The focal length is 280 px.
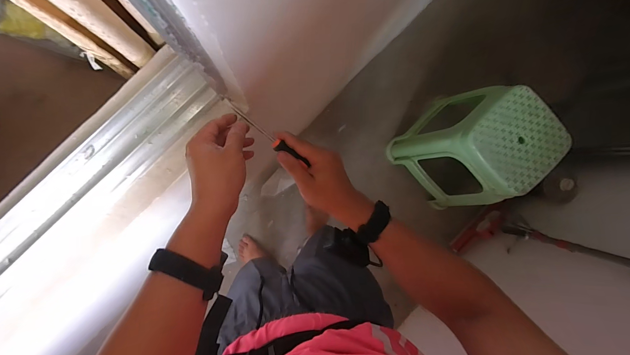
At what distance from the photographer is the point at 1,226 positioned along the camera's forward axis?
380mm

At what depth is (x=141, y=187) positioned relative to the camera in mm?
410

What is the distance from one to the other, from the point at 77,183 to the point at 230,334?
1.080ft

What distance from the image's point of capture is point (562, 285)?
95.5 centimetres

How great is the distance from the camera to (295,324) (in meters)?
0.402

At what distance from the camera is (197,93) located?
0.400m

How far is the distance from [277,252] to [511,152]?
3.217ft

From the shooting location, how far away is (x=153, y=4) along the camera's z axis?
195 mm

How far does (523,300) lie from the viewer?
3.672 ft

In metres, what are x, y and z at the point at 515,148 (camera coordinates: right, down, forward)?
(0.593, -0.086, 0.836)

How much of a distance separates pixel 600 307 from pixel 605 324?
0.060 metres

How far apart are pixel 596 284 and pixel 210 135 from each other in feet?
3.779

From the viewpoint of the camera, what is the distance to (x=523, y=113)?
2.765 feet

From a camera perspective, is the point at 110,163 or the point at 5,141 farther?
the point at 5,141

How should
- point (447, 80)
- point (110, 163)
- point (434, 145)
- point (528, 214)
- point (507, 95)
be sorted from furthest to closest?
1. point (447, 80)
2. point (528, 214)
3. point (434, 145)
4. point (507, 95)
5. point (110, 163)

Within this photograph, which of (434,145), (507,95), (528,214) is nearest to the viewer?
(507,95)

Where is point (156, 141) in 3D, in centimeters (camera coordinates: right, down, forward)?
(-22.4, -5.0, 39.9)

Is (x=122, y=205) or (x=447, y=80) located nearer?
(x=122, y=205)

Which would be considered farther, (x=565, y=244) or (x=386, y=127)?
(x=386, y=127)

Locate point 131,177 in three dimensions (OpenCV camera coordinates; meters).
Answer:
(-0.258, 0.000, 0.396)

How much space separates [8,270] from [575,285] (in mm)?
1386

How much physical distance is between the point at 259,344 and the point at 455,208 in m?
1.122

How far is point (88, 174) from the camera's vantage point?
15.43 inches
